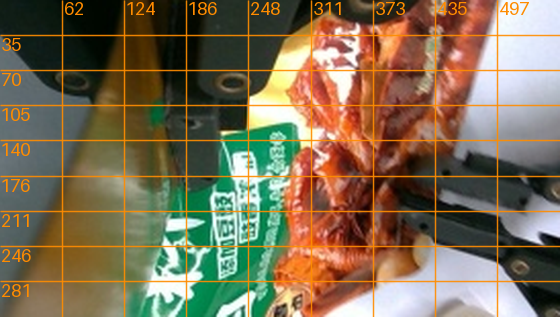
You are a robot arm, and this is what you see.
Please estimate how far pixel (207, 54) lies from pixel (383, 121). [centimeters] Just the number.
10.3
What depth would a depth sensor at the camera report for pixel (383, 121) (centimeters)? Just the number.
15.8
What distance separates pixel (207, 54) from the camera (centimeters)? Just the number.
6.5
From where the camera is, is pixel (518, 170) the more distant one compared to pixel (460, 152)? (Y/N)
N.
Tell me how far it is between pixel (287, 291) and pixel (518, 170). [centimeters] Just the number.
9.8
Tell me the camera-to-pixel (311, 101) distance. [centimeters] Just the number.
13.6
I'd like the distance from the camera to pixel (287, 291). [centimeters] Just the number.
16.6
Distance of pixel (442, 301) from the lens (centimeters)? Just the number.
27.6
